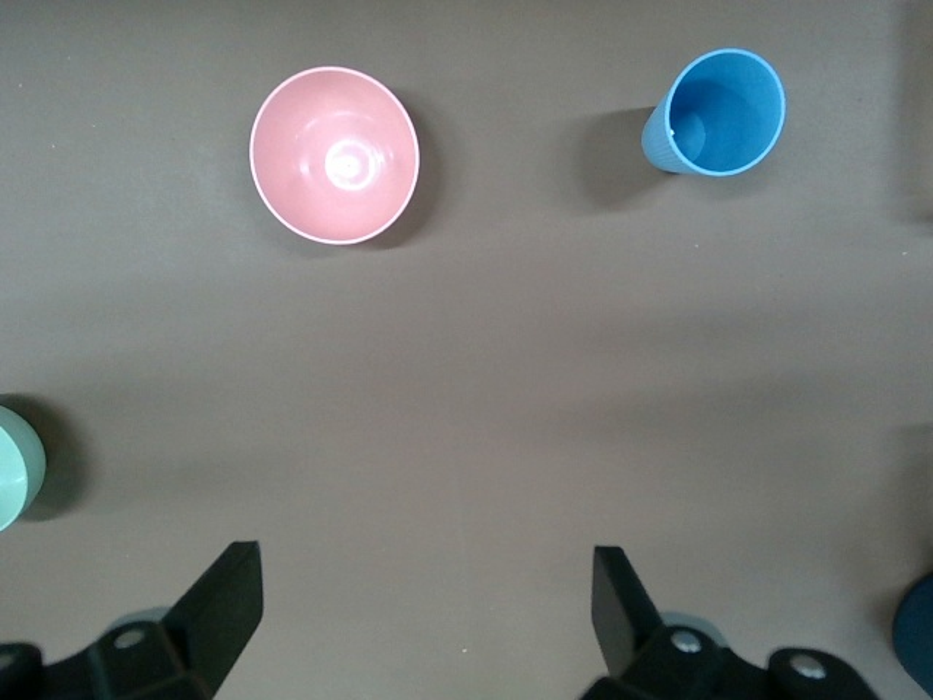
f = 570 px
Up or down relative to the camera picture to get the arm pointing at the pink bowl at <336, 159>?
A. up
B. down
Answer:
A.
In the tool frame, where vertically is the blue cup at <717, 123> compared with the gripper's line of pointing?
A. 0.213 m up
B. 0.213 m down
Answer:
A.
To center the gripper on the blue cup at <717, 123>, go left or right?
A. right
B. left
Answer:
A.
How far past the fingertips, in the pointing direction, is the pink bowl?
A. 0.669 m
B. 1.287 m
C. 0.348 m
D. 0.181 m
Answer:
C.
